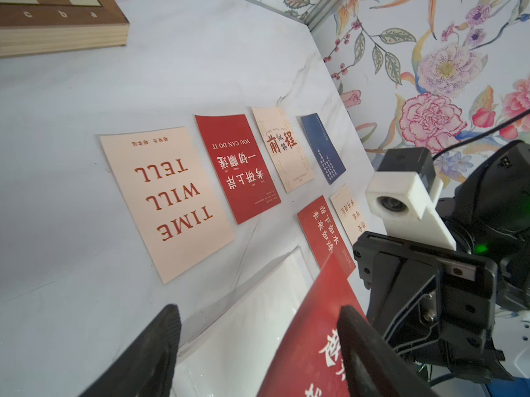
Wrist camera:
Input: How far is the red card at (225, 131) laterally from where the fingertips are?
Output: 5.7 centimeters left
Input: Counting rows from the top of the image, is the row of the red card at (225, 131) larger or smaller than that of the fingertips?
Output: Smaller
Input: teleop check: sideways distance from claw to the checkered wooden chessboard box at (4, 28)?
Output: 19.9 centimeters left
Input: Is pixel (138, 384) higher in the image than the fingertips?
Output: No
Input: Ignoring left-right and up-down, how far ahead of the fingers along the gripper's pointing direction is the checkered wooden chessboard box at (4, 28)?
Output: Approx. 14.2 centimeters
